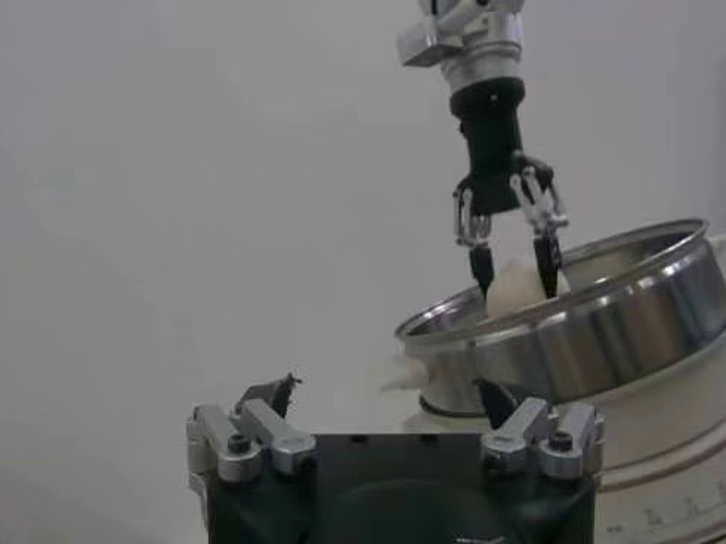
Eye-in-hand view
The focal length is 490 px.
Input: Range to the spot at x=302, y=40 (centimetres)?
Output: It's about 76.3 centimetres away.
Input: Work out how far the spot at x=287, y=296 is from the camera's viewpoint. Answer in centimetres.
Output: I'd say 74.8 centimetres.
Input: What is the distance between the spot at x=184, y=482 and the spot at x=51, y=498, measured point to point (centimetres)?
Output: Best guess: 18.4 centimetres.
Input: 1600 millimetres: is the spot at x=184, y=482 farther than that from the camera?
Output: No.
